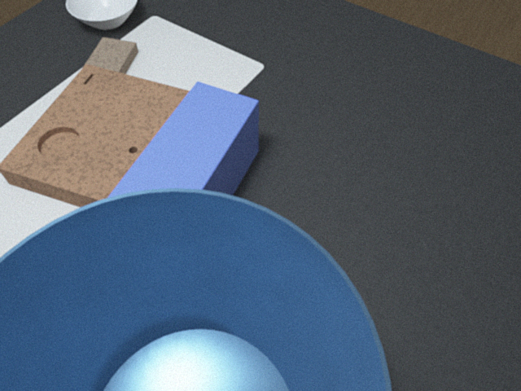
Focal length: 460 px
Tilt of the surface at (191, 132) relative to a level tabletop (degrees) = 0 degrees
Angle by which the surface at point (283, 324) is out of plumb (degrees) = 11 degrees
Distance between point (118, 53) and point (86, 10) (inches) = 5 inches
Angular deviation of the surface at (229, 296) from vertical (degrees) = 11 degrees
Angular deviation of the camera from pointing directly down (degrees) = 34 degrees
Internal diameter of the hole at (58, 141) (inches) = 2 inches
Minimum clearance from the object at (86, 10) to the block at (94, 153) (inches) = 3 inches
